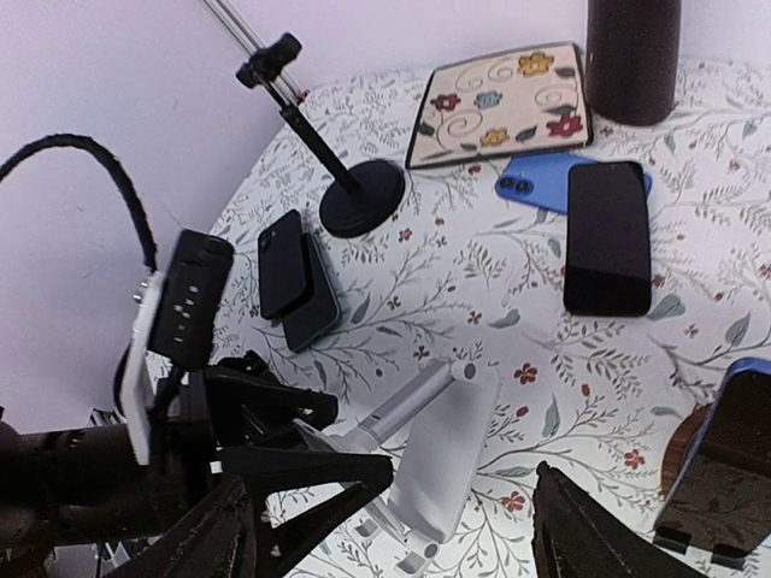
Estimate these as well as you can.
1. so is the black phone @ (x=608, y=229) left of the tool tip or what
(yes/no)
No.
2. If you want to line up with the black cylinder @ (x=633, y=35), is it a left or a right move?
Right.
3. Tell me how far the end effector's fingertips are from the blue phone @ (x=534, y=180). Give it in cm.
Approx. 34.7 cm.
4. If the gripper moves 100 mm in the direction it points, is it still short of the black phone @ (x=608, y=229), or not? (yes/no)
Yes.
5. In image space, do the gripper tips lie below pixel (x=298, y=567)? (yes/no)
No.
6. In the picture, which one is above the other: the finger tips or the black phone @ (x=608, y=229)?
The black phone @ (x=608, y=229).
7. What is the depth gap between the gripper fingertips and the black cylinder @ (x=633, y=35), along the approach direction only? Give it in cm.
Approx. 26.3 cm.
